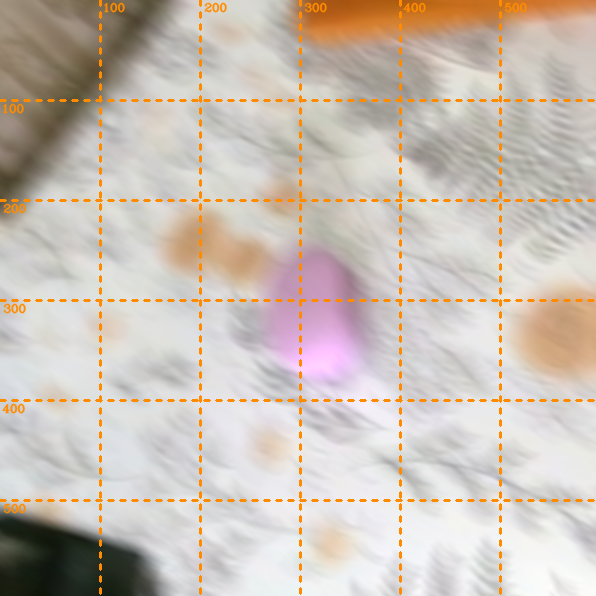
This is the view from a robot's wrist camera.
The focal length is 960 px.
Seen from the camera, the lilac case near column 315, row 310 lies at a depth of 0.423m.
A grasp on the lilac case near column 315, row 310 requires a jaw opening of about 0.045m.
